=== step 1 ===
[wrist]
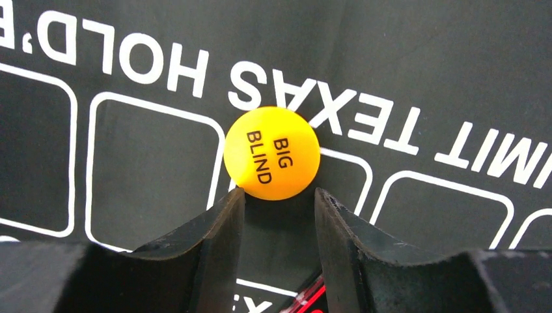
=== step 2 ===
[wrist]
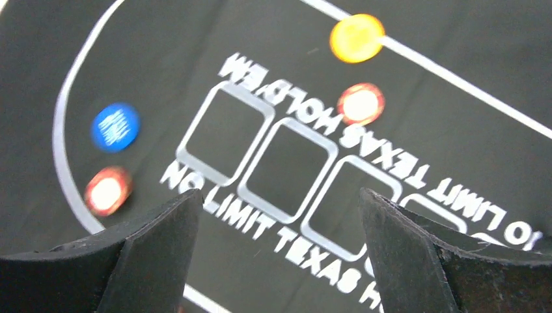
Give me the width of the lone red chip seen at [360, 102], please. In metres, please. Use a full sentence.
The lone red chip seen at [360, 102] has a width of 0.049 m.

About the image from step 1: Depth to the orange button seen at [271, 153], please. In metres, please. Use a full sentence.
The estimated depth of the orange button seen at [271, 153] from the camera is 0.136 m.

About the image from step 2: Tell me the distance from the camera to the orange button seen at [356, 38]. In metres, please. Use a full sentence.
The image puts the orange button seen at [356, 38] at a depth of 0.298 m.

